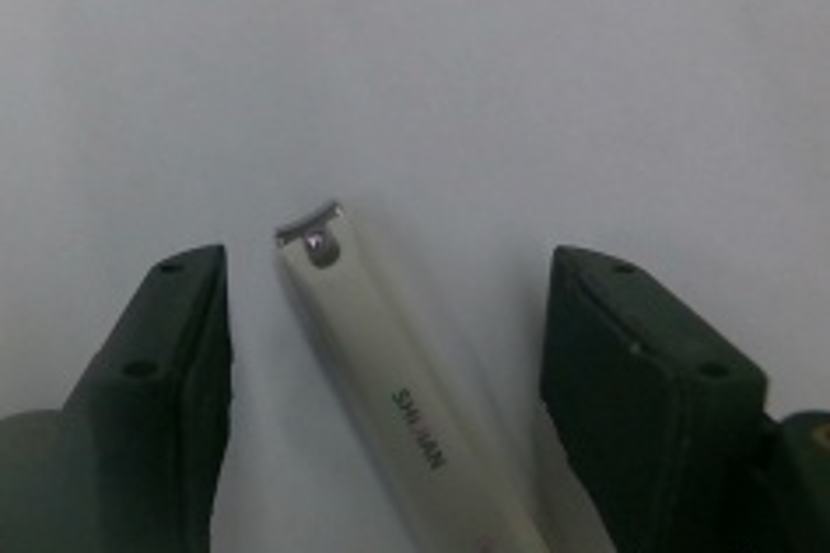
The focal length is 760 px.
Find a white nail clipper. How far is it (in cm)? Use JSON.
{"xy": [478, 540], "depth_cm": 10.5}
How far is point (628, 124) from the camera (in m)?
0.118
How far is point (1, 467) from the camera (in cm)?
6.2
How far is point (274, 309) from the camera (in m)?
0.122
